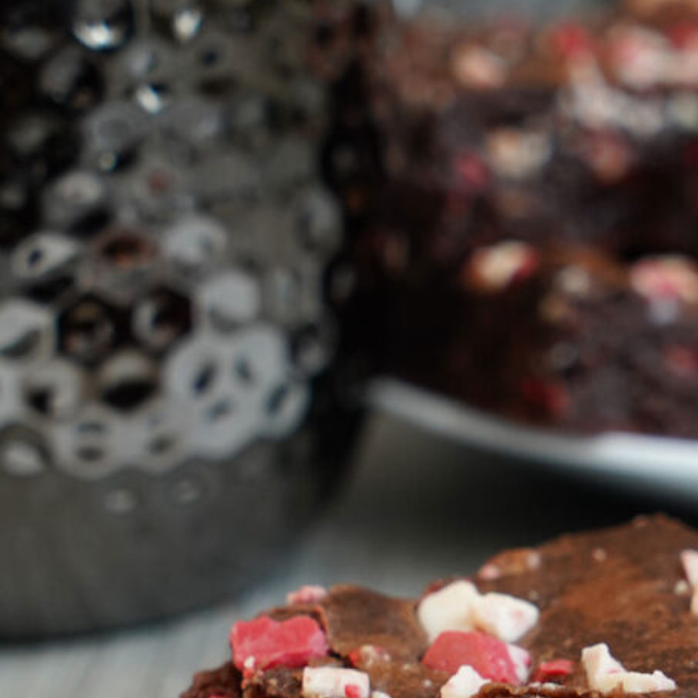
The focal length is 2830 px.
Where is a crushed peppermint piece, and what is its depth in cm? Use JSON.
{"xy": [476, 612], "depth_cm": 23.2}
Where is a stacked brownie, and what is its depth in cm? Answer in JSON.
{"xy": [689, 350], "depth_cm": 32.3}
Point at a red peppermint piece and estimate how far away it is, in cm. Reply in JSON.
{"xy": [476, 655], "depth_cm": 22.4}
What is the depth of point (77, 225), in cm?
26.7
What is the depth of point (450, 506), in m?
0.35
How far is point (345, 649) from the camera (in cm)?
22.7
